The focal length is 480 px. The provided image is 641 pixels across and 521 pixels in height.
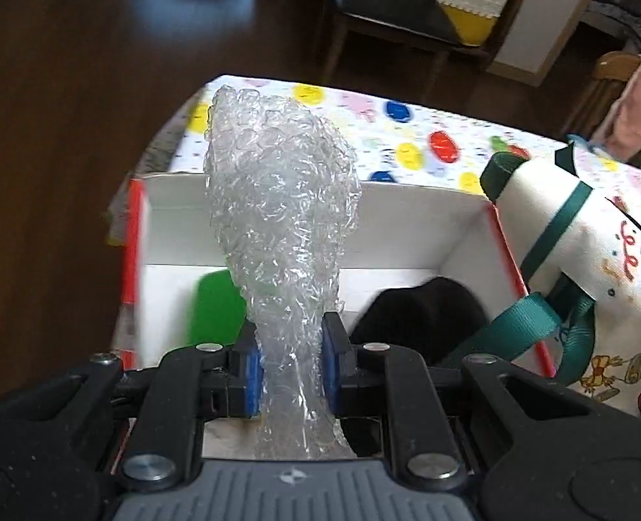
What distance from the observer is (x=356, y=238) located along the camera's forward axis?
15.64 inches

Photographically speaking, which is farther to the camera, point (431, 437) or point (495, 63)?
point (495, 63)

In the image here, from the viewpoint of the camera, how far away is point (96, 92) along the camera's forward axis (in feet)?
4.70

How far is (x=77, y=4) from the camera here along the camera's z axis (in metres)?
1.68

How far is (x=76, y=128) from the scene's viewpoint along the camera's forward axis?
52.28 inches

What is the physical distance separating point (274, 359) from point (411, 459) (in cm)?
6.0

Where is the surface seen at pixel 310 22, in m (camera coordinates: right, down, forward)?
(-0.037, -1.051, 1.978)

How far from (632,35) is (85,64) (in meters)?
3.28

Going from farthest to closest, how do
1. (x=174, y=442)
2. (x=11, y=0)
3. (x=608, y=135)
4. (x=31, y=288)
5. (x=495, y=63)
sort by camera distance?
(x=495, y=63) > (x=11, y=0) > (x=608, y=135) > (x=31, y=288) > (x=174, y=442)

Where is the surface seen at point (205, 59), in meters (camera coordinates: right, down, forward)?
(-0.427, -0.745, 1.667)

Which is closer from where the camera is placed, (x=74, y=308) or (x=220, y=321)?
(x=220, y=321)

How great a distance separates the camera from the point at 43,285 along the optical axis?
1.04 m

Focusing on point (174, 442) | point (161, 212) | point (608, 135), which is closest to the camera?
point (174, 442)

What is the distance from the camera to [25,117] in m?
1.29

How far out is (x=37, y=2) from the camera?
1626 millimetres

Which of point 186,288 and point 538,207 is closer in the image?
point 538,207

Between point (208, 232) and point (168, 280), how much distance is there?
0.06m

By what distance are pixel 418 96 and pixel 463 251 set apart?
52.95 inches

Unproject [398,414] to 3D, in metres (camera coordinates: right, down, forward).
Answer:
(0.013, 0.025, 0.077)

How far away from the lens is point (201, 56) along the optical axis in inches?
65.63

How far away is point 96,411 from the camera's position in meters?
0.07

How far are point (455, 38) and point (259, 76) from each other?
2.358 feet

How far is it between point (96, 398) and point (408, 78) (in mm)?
1936
